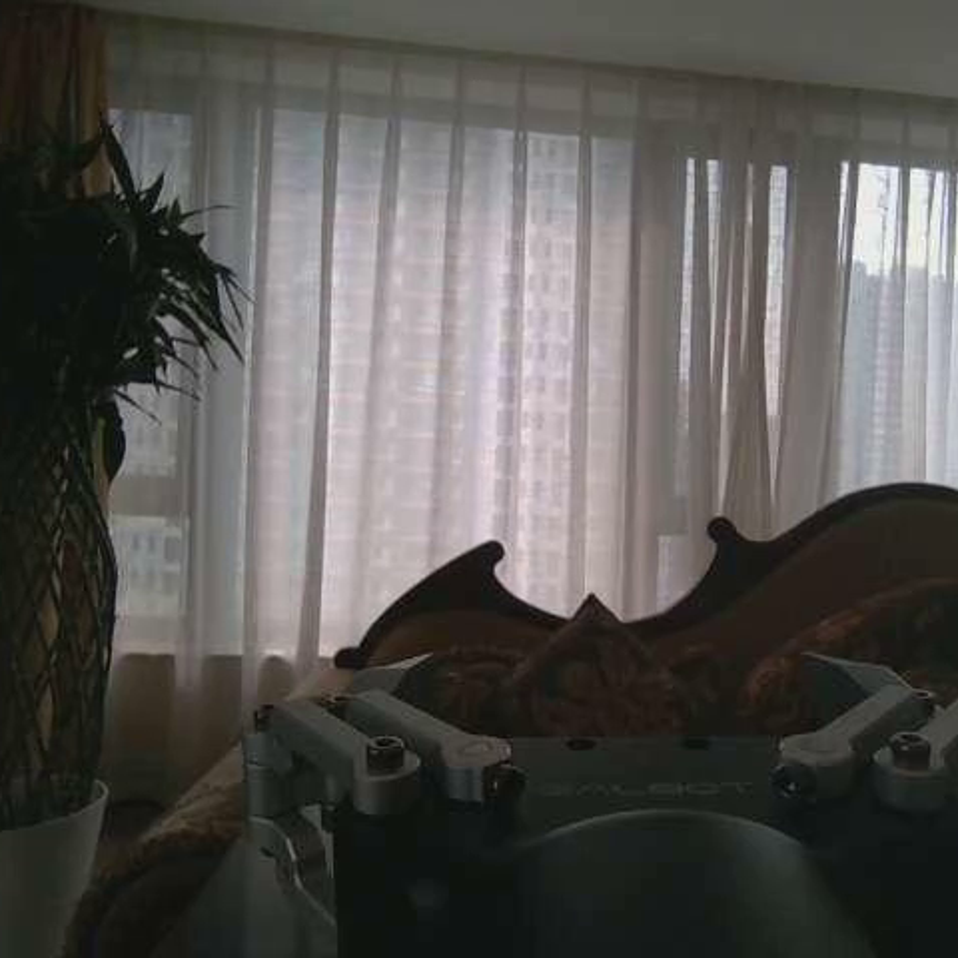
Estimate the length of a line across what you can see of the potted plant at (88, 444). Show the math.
True span ≈ 146.8 cm
Opposite edges: (88, 142), (88, 869)
Span in pixels = 869 - 142 = 727 px
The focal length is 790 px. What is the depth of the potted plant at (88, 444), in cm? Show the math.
Depth = focal length × true span / span in pixels = 790 × 146.8 / 727 = 159.5 cm
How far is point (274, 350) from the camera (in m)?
2.345
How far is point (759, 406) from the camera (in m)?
2.483
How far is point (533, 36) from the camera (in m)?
2.164
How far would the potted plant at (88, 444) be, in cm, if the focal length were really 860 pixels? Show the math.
Depth = focal length × true span / span in pixels = 860 × 146.8 / 727 = 173.7 cm
